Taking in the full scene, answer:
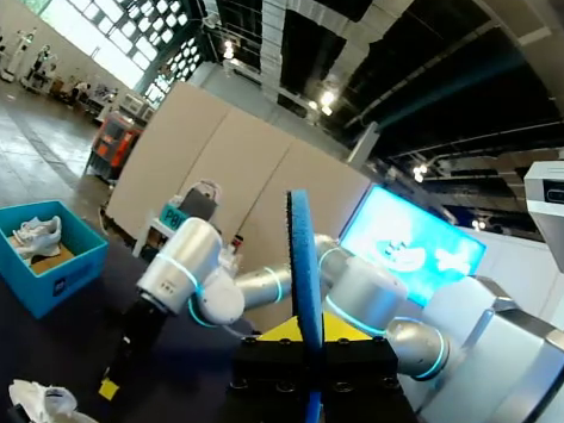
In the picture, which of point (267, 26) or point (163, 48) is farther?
point (163, 48)

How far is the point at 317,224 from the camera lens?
2215 mm

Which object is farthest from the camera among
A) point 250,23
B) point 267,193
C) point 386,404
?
point 250,23

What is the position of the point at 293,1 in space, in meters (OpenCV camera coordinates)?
(0.050, -4.154, 3.721)

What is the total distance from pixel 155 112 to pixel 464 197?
729.4 cm

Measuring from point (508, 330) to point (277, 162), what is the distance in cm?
218.2

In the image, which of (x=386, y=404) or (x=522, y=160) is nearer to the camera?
(x=386, y=404)

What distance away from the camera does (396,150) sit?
21.716 ft

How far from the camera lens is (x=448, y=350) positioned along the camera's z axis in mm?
379

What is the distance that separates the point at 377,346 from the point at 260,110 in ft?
27.555

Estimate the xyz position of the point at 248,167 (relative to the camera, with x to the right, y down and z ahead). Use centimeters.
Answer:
(-31.5, -40.7, 231.0)

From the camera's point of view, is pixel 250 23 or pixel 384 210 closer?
pixel 384 210

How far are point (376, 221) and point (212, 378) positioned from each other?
5.369 ft

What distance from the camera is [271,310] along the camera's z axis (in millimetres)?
2277

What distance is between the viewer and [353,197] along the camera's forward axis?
7.162 feet

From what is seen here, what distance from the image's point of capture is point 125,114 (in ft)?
11.579

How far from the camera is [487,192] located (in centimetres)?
509.2

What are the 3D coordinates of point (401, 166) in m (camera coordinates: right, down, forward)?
(3.576, -1.404, 6.955)

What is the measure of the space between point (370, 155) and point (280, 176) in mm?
5761

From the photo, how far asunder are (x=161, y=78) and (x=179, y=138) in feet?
19.121

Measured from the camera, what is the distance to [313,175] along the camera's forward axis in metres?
2.238

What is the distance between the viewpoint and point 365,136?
637.4 cm

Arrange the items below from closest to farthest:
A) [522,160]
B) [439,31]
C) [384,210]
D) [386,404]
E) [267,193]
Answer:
[386,404]
[384,210]
[267,193]
[439,31]
[522,160]
